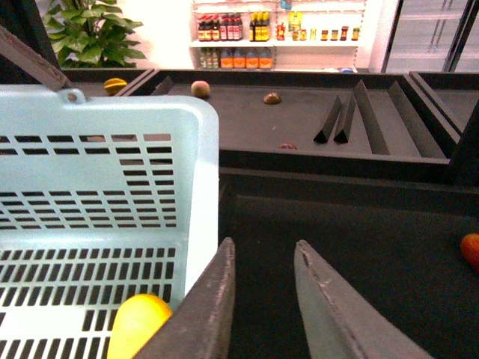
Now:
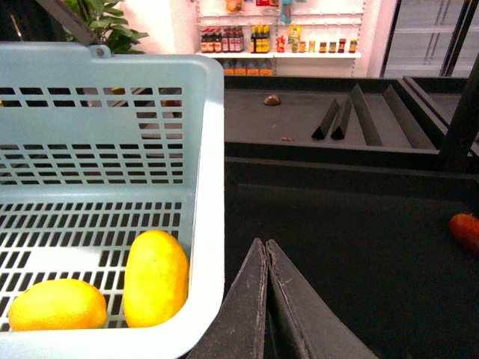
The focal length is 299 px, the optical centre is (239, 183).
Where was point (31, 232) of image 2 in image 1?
[7, 287]
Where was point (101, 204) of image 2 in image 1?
[86, 251]
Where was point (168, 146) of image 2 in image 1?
[158, 192]
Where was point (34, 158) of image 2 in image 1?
[8, 205]
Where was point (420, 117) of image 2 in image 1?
[428, 119]
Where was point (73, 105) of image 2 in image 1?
[46, 152]
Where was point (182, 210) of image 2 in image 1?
[176, 258]
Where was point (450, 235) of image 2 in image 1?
[461, 255]
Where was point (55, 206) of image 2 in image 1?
[34, 254]
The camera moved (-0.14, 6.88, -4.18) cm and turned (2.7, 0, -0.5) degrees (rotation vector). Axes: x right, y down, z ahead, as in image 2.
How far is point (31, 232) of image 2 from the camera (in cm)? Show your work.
In image 1: (7, 287)
Lens distortion: small
Without the rotation = (7, 287) rotated by (-2.7, 0, 0.5) degrees = (2, 301)
Disparity in y = 301 - 232 = 69 px
Pixels from centre = 301 - 183 = 118 px
Depth = (focal length × move down - pixels from centre × move ahead) / disparity = (299 × 6.88 - 118 × (-4.18)) / 69 = (2057.12 - (-493.24)) / 69 = 2550.36 / 69 = 37.0 cm
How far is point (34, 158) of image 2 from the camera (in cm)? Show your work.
In image 1: (8, 205)
Lens distortion: small
Without the rotation = (8, 205) rotated by (-2.7, 0, 0.5) degrees = (7, 217)
Disparity in y = 217 - 158 = 59 px
Pixels from centre = 217 - 183 = 34 px
Depth = (focal length × move down - pixels from centre × move ahead) / disparity = (299 × 6.88 - 34 × (-4.18)) / 59 = (2057.12 - (-142.12)) / 59 = 2199.24 / 59 = 37.3 cm
